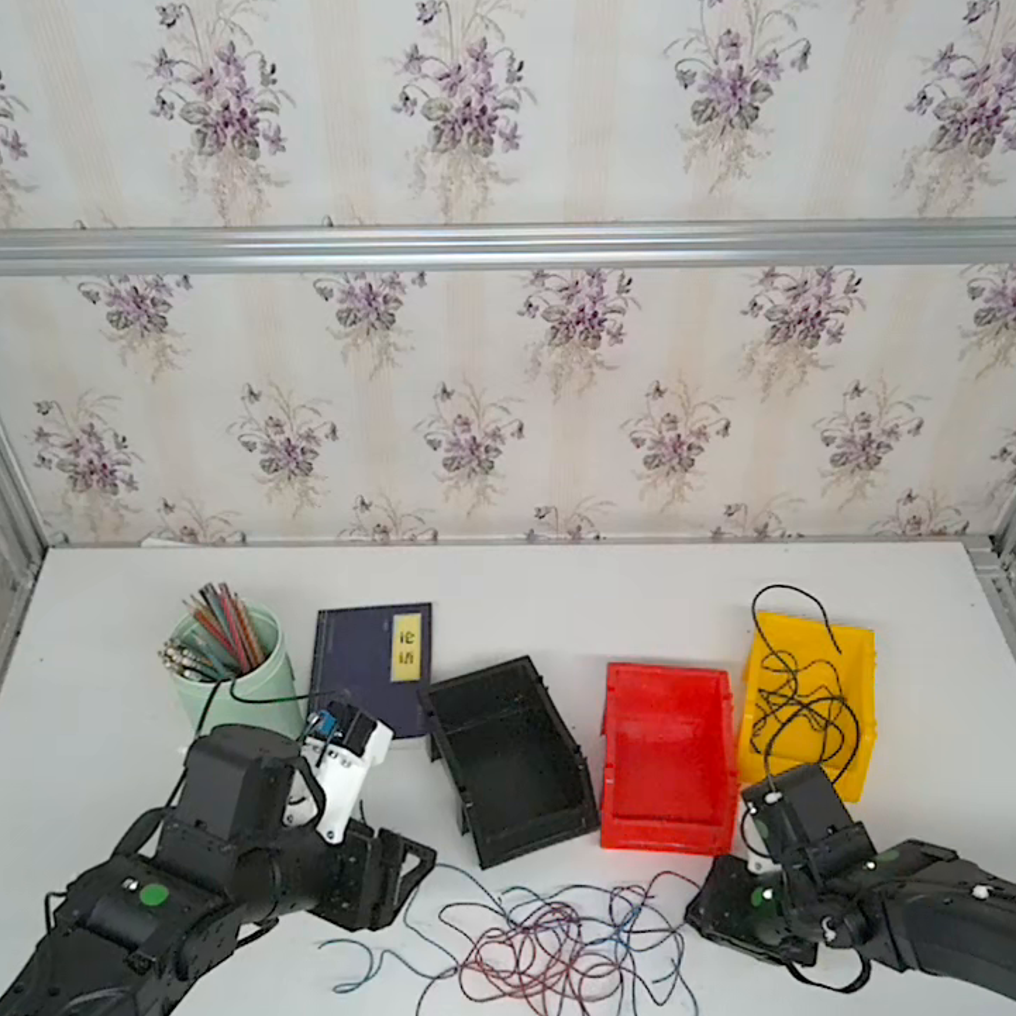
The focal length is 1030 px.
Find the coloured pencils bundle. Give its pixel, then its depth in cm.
(216, 634), 97.8 cm
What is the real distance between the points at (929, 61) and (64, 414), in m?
0.92
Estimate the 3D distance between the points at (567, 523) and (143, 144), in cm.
60.6
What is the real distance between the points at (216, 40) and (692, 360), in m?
0.54
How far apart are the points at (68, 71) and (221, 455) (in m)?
0.41
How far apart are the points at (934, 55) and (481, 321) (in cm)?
46.3
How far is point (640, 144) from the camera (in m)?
0.93
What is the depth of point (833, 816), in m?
0.73
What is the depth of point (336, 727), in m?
0.70
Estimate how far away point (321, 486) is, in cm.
121.3
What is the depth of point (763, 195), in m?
0.96
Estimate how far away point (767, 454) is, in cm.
118.5
